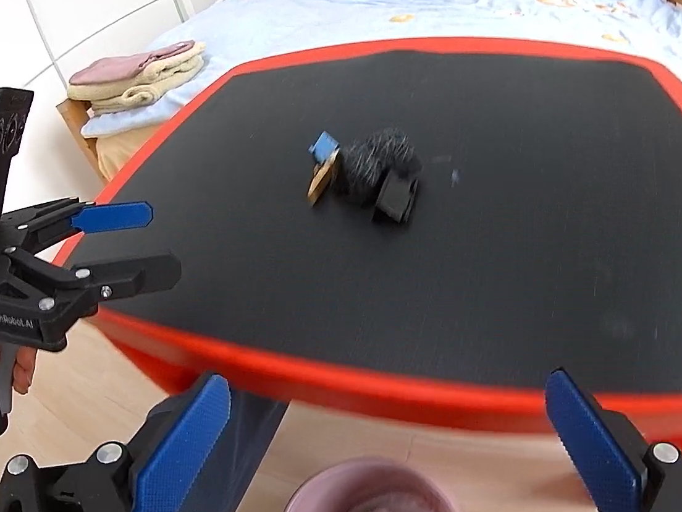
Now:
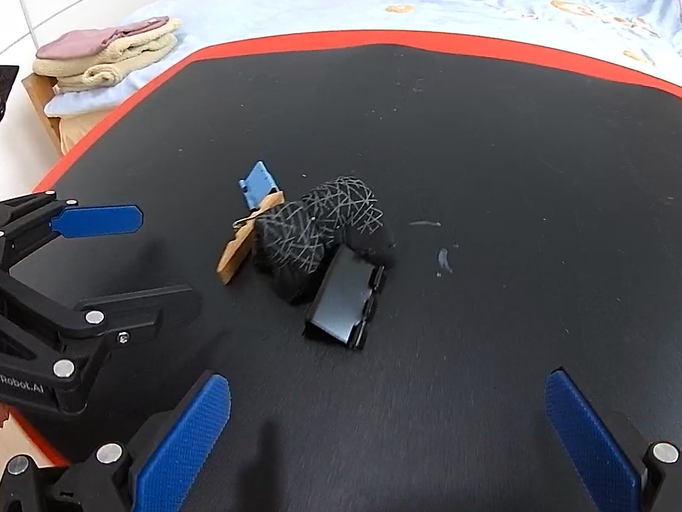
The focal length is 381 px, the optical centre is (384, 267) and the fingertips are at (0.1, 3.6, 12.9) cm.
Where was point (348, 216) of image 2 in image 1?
[393, 150]
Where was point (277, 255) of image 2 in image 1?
[353, 174]
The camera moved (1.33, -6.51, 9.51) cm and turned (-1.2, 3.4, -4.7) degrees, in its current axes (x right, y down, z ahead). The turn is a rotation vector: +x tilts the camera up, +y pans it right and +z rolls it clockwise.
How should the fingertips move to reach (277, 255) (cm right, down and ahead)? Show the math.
Match in image 1: (353, 174)
Lens distortion: small
Without the rotation = (353, 174) rotated by (1.2, -3.4, 4.7) degrees = (338, 162)
Parallax in y = 162 - 255 = -93 px
Pixels from centre = 162 - 267 = -105 px
Depth = (focal length * move down - pixels from centre * move ahead) / parallax = (381 * (-6.51) - (-105) * 9.51) / (-93) = (-2480.31 - (-998.55)) / (-93) = -1481.76 / (-93) = 15.9 cm
Right of the camera = (x - centre x) * depth / focal length = (277 - 384) * 15.9 / 381 = -4.5 cm
Down from the camera = (y - centre y) * depth / focal length = (255 - 267) * 15.9 / 381 = -0.5 cm
Offset = (right, down, depth) - fingertips = (-4.5, -0.5, 15.9) - (0.1, 3.6, 12.9) = (-4.6, -4.1, 3.0) cm
If I closed now, would that point be between the fingertips? no
